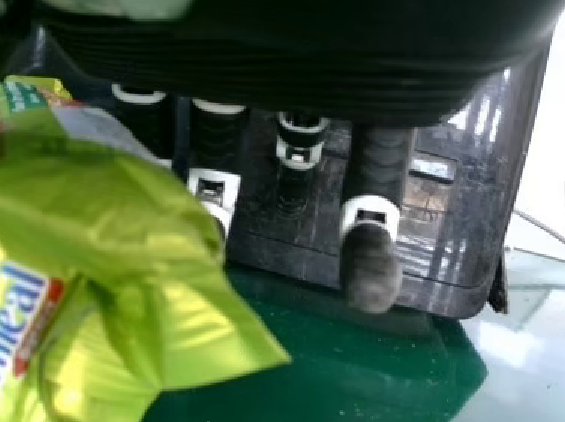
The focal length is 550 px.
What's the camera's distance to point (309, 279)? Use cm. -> About 20.7 centimeters from the camera.
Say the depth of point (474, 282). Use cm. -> The camera is 19.9 centimeters from point (474, 282).
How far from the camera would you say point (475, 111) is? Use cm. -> The depth is 19.0 centimeters.
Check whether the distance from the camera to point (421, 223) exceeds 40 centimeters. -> Nope
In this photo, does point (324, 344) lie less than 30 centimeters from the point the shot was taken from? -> Yep
